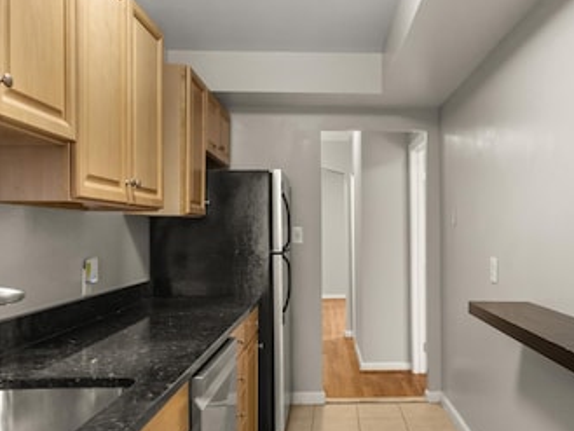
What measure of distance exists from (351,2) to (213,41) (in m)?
1.06

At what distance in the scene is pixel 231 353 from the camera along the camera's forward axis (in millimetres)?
2198

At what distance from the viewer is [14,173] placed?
1.75m

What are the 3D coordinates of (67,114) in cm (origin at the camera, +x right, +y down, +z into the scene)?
(-63, -30, 168)

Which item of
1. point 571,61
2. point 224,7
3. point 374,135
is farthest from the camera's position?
point 374,135

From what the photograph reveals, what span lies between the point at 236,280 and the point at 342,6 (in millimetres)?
1706

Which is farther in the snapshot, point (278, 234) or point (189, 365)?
point (278, 234)

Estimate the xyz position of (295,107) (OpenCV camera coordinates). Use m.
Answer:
(0.09, -0.80, 4.01)

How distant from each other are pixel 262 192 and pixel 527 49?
175 cm

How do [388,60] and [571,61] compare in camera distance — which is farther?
[388,60]

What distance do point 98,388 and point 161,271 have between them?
1.92 meters

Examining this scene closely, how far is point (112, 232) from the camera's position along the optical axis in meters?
2.94

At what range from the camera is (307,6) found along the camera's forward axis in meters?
2.90

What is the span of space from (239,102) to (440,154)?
5.03 feet

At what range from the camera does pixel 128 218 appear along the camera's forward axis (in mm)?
3163

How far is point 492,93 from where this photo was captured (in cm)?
265

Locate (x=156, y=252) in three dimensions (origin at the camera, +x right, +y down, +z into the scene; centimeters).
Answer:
(-79, 23, 346)

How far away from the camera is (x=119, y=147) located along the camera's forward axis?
81.6 inches

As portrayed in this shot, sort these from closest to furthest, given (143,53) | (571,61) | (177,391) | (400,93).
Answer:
(177,391) → (571,61) → (143,53) → (400,93)

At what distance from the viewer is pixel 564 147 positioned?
1825 millimetres

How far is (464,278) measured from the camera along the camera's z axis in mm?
3217

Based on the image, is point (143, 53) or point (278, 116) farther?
point (278, 116)

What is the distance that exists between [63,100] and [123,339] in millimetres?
920
